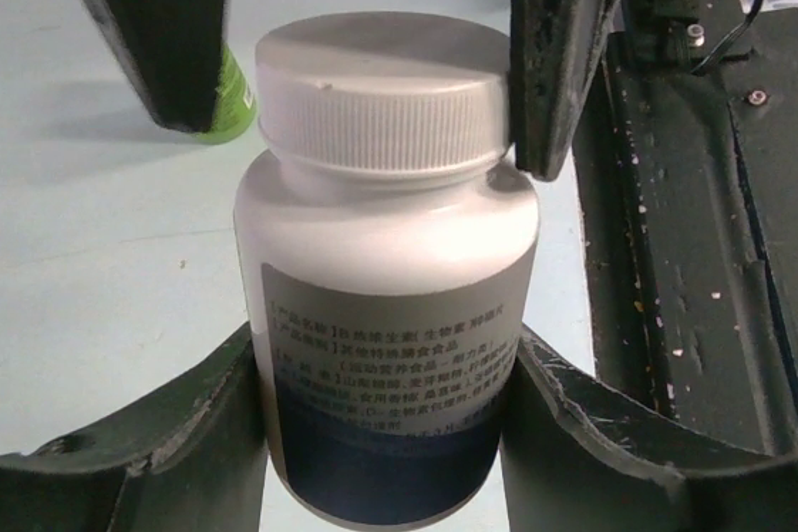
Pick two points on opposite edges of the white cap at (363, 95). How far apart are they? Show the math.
Actual size ~ 3.3 cm
Edge pixels: (259, 95), (507, 95)
Size in pixels = 507 - 259 = 248 px
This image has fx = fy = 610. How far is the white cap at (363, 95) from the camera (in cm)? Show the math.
Distance = focal length * actual size / size in pixels = 610 * 3.3 / 248 = 8.1 cm
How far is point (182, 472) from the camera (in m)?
0.08
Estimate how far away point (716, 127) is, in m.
0.36
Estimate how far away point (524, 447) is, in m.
0.12
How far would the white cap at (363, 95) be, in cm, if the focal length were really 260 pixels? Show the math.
Distance = focal length * actual size / size in pixels = 260 * 3.3 / 248 = 3.5 cm
